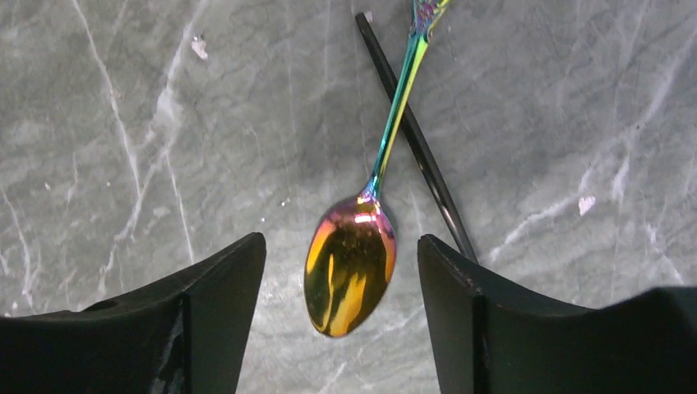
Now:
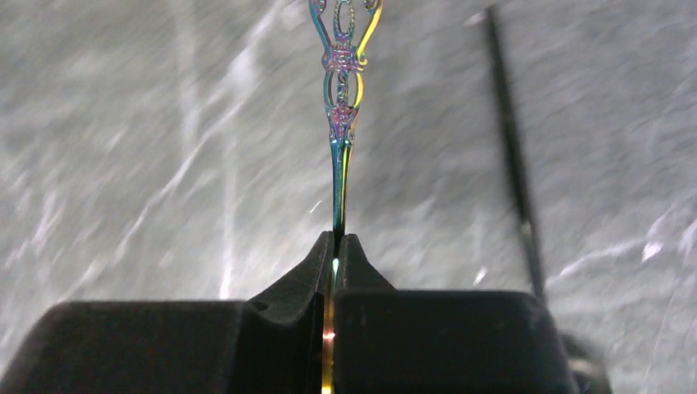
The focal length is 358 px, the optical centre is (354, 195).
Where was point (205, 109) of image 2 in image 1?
[143, 149]
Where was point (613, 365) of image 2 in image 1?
hidden
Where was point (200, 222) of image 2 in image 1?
[164, 252]
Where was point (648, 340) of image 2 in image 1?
[603, 289]
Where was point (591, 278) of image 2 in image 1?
[535, 241]
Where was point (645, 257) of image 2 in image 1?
[581, 211]
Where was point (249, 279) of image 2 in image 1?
hidden
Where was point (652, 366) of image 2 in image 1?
hidden
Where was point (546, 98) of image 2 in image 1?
[451, 79]
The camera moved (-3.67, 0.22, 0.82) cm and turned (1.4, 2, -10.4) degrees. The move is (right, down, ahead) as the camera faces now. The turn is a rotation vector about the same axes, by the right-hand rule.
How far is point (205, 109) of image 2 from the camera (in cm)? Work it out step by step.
Same point in image 1: (143, 149)
Lens distortion: small
Corrected for the turn = (143, 149) rotated by (-1.4, -2, 10.4) degrees = (138, 118)
Disparity in x = 138 - 205 = -67 px
Pixels from centre = 138 - 354 = -216 px
Depth = (focal length · move right - pixels from centre · move ahead) / disparity = (358 · (-3.67) - (-216) · 0.82) / (-67) = (-1313.86 - (-177.12)) / (-67) = -1136.74 / (-67) = 17.0 cm
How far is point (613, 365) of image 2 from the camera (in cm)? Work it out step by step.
Same point in image 1: hidden, so can't triangulate
Depth ≈ 18.4 cm
